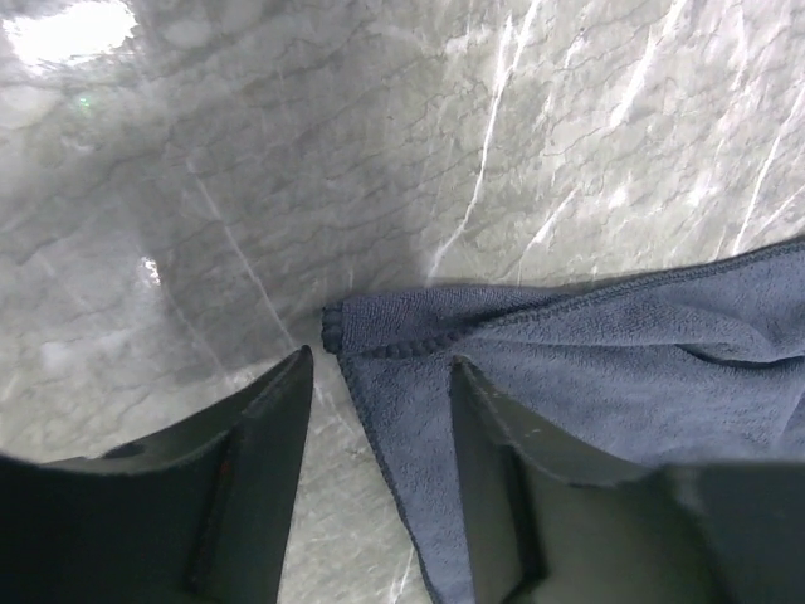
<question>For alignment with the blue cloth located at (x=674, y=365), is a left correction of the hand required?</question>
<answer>No</answer>
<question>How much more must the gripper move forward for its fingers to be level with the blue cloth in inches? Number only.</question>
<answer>1.2</answer>
